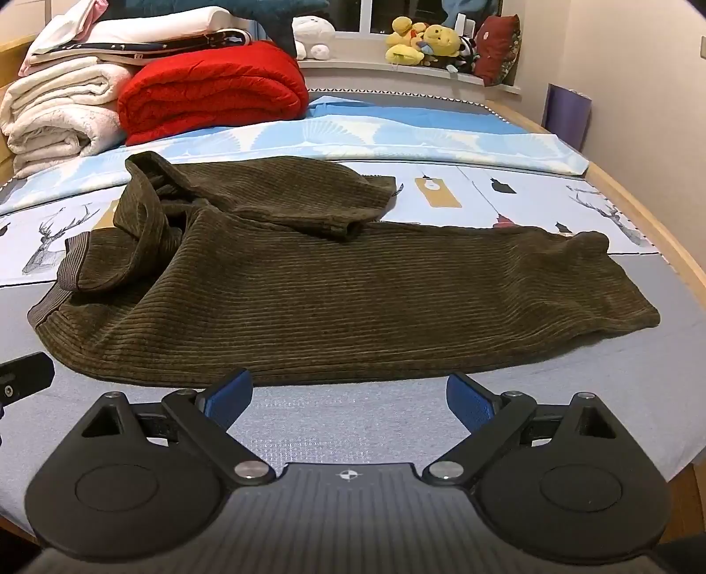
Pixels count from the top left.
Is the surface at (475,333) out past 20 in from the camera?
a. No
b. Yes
a
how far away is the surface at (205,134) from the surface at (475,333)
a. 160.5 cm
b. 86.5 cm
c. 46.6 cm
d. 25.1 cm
b
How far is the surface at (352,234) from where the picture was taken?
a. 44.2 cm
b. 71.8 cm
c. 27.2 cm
a
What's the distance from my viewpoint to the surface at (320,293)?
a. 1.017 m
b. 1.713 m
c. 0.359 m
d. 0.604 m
c
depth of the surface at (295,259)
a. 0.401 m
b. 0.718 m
a
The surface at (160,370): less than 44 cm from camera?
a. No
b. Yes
b
